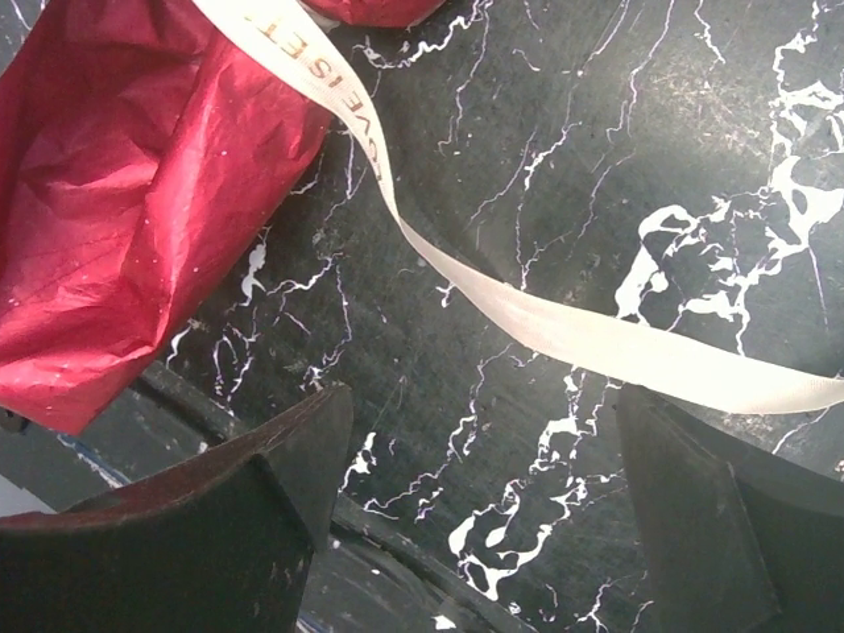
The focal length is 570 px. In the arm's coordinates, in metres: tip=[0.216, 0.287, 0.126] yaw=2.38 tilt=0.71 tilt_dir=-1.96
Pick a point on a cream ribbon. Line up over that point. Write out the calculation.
Cream ribbon: at (708, 376)
Spot straight below the gripper: (542, 310)
Offset right in the picture ~ 0.071 m
Offset up in the picture ~ -0.025 m
Picture right, in the arm's axes = (cos(yaw), sin(yaw)) = (cos(2.38), sin(2.38)) = (-0.724, 0.690)
Picture up, in the arm's axes = (-sin(yaw), cos(yaw)) = (-0.690, -0.724)
Move = offset right * picture right + offset up * picture up = 0.071 * (-0.724, 0.690) + (-0.025) * (-0.690, -0.724) = (-0.034, 0.067) m
Target = tip + move = (0.216, 0.287) + (-0.034, 0.067) = (0.182, 0.354) m
Length of the move = sqrt((-0.034)**2 + 0.067**2) = 0.075 m
Lined up to begin with (within 0.02 m)? 0.075 >= 0.02, so no
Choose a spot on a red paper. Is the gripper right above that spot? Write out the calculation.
Red paper: at (118, 168)
Spot straight below the gripper: (542, 310)
Offset right in the picture ~ -0.149 m
Offset up in the picture ~ 0.060 m
Picture right, in the arm's axes = (cos(yaw), sin(yaw)) = (cos(2.38), sin(2.38)) = (-0.724, 0.690)
Picture up, in the arm's axes = (-sin(yaw), cos(yaw)) = (-0.690, -0.724)
Move = offset right * picture right + offset up * picture up = -0.149 * (-0.724, 0.690) + 0.060 * (-0.690, -0.724) = (0.066, -0.146) m
Target = tip + move = (0.216, 0.287) + (0.066, -0.146) = (0.282, 0.141) m
Length of the move = sqrt(0.066**2 + (-0.146)**2) = 0.160 m
Lined up (within 0.02 m)? 0.160 >= 0.02, so no
